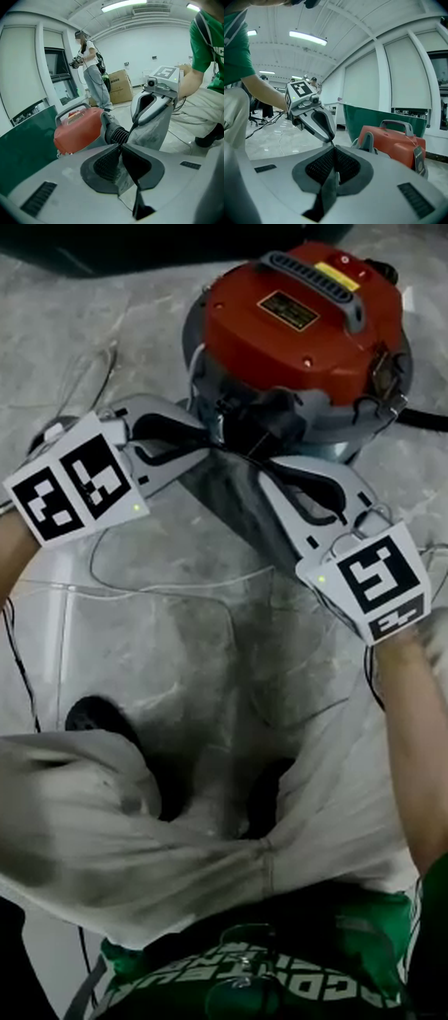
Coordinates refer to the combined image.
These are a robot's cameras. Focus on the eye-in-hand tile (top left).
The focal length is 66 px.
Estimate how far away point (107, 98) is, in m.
1.210
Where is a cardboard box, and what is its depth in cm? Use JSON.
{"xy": [121, 85], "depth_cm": 128.7}
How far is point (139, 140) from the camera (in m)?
0.119
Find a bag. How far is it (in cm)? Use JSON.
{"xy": [155, 126], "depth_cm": 12.7}
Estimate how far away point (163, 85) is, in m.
0.157
